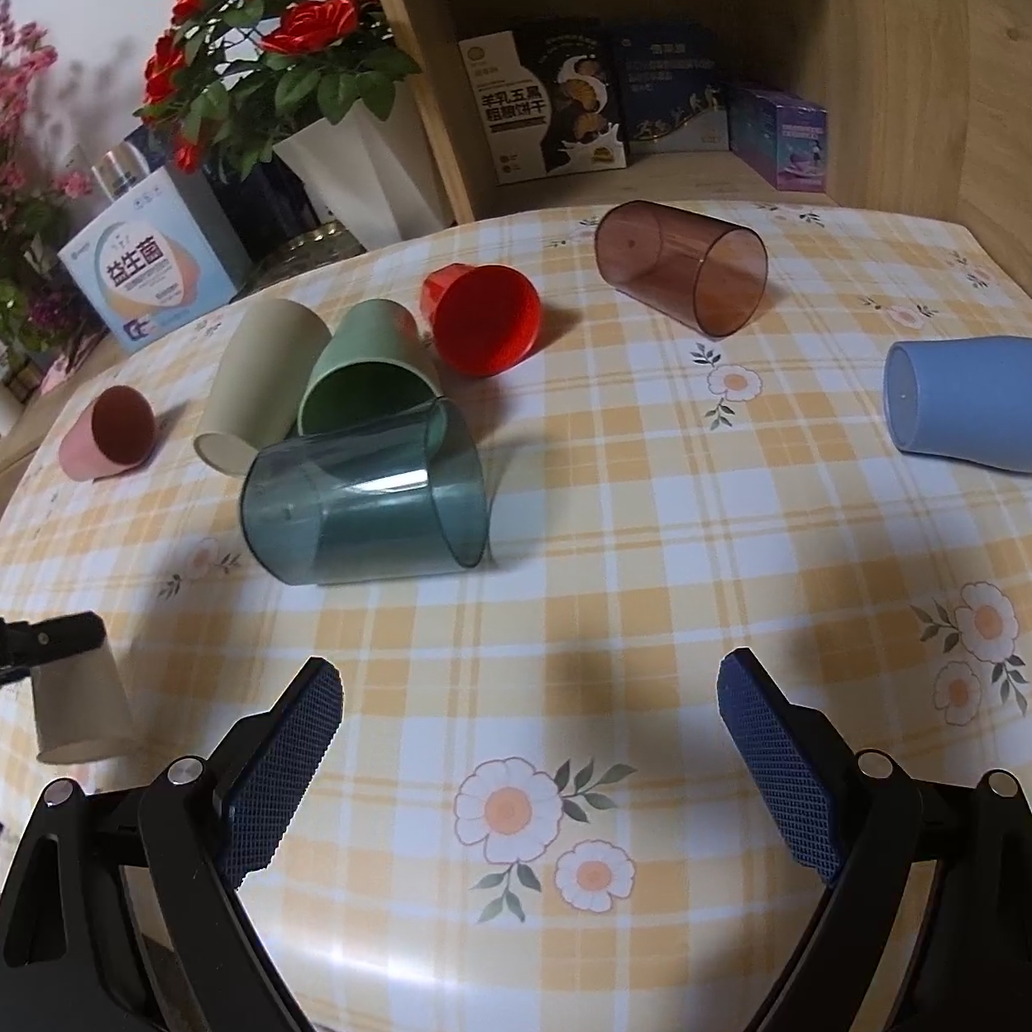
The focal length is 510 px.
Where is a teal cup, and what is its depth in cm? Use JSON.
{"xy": [370, 500], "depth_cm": 17.6}
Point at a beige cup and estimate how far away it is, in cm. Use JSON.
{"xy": [278, 344], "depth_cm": 27.1}
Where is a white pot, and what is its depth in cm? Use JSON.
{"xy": [370, 168], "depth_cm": 38.5}
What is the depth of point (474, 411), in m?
0.276
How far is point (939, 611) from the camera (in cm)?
15.8
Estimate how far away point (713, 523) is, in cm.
20.6
